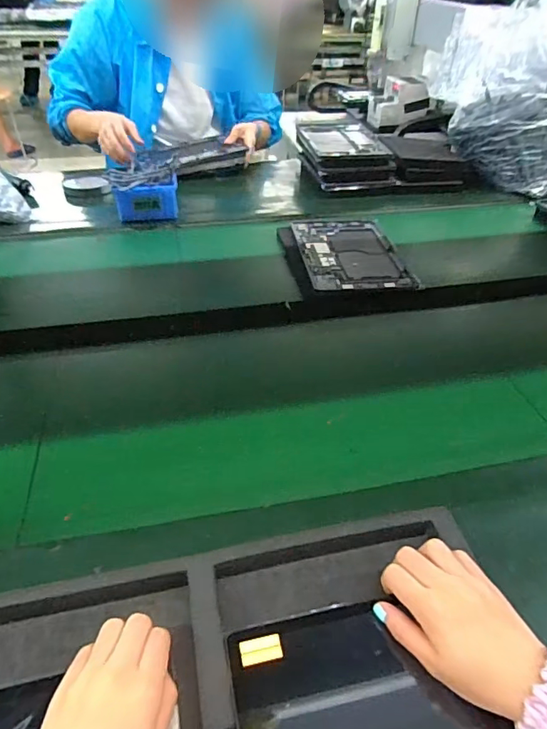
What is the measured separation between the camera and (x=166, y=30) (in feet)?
4.273

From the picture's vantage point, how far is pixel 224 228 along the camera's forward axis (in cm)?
96.0

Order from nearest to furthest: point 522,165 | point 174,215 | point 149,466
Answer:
point 149,466 < point 174,215 < point 522,165

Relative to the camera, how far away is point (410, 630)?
34.7 cm

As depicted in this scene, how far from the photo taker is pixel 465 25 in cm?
116.4

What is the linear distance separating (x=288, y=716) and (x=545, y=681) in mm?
160

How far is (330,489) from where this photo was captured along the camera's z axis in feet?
1.622

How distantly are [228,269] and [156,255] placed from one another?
0.499 ft

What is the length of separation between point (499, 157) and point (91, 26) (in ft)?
3.260

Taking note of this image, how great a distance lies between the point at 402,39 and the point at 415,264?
78.4 centimetres

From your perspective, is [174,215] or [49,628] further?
[174,215]

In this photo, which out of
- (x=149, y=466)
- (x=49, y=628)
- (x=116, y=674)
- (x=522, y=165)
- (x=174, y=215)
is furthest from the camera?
(x=522, y=165)

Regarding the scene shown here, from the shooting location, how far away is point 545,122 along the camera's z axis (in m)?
1.037

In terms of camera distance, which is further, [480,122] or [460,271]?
[460,271]

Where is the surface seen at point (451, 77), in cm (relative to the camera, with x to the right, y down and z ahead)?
(42.0, -67.8, 114.5)

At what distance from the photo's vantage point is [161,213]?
0.933 meters

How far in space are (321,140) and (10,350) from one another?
33.38 inches

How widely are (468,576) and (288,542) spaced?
0.456ft

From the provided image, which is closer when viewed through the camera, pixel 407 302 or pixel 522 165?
pixel 407 302

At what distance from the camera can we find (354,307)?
2.535 ft

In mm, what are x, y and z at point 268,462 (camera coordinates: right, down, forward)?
(-5, 107, 529)

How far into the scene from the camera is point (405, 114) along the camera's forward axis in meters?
1.532

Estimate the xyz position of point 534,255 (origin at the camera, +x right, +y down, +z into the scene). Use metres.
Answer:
(0.577, -0.241, 1.072)
